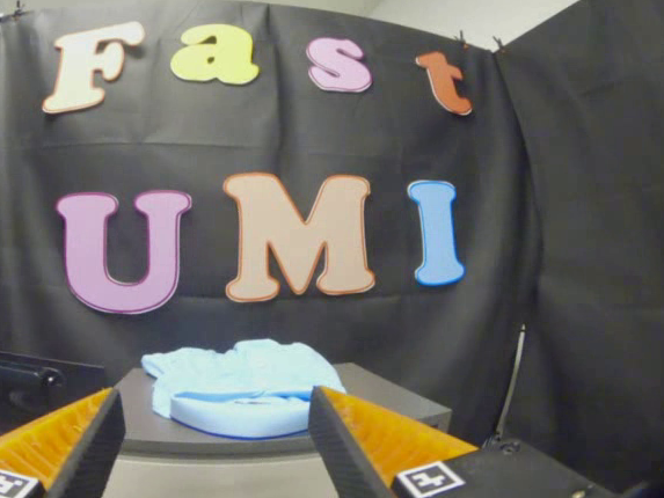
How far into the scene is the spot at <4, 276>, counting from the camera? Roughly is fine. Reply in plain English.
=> I'd say 0.60 m.
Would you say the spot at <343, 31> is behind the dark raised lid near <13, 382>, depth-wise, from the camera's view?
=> Yes.
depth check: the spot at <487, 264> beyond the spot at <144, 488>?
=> Yes.
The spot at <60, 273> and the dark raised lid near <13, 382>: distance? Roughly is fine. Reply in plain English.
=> Around 0.32 m.
